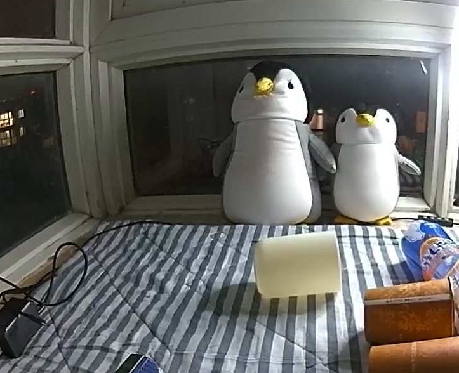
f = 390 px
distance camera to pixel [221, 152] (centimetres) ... 73.7
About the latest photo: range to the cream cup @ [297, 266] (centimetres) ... 43.8
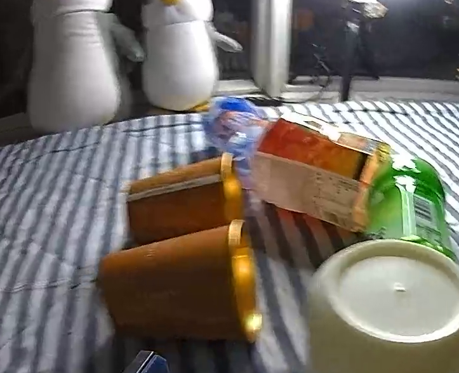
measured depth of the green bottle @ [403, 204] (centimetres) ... 25.0
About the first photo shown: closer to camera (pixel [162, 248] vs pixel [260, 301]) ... pixel [260, 301]
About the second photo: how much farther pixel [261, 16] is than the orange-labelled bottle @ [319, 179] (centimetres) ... 35.7
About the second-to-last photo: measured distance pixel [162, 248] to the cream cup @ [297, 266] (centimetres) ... 27.3
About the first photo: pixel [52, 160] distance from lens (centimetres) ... 79.6
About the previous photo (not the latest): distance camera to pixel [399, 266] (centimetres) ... 50.1
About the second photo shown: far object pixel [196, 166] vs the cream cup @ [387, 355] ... pixel [196, 166]
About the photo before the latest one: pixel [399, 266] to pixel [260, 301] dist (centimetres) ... 20.7
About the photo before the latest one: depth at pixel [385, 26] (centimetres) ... 63.2
